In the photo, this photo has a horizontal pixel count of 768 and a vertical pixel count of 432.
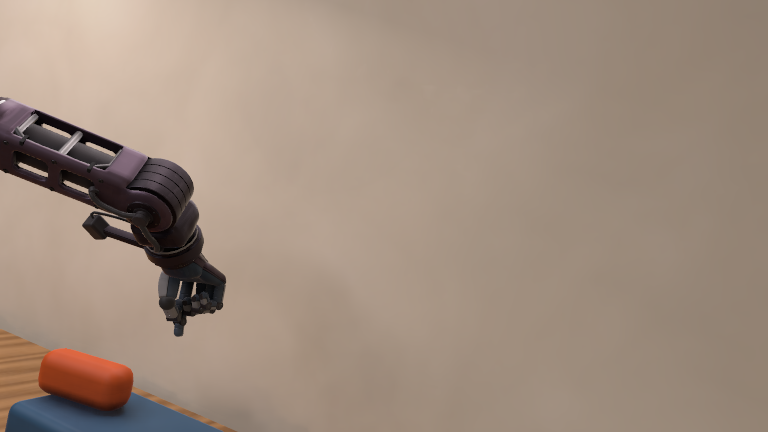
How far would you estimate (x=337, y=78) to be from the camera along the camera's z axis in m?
1.065

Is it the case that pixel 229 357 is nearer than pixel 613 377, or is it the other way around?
pixel 613 377

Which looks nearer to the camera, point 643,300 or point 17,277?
point 643,300

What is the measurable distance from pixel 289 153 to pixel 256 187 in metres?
0.093

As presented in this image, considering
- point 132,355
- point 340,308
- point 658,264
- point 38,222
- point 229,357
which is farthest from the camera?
point 38,222

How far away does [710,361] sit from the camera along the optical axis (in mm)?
783

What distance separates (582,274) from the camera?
86.0 centimetres

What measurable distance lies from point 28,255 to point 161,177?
0.973 m

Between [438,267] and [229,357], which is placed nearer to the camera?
[438,267]

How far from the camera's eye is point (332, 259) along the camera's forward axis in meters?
1.040

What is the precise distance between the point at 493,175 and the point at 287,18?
0.504m

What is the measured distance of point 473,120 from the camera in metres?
0.949

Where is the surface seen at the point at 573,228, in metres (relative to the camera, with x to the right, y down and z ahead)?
(0.275, 0.018, 0.871)

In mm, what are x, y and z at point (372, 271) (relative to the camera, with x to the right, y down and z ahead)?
(-19, 93, 1005)

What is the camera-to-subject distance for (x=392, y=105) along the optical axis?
3.324ft

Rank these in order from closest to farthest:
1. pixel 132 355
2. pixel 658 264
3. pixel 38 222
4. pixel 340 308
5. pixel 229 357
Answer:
pixel 658 264 → pixel 340 308 → pixel 229 357 → pixel 132 355 → pixel 38 222

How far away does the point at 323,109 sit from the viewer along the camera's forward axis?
3.518 feet

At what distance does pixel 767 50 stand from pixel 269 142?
792 mm

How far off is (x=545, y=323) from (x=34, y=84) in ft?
4.237

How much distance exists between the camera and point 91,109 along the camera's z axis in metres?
1.336

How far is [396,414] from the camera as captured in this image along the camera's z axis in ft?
3.170

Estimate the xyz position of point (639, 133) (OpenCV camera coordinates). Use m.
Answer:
(0.358, -0.116, 0.842)

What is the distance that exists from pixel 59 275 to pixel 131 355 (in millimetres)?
281
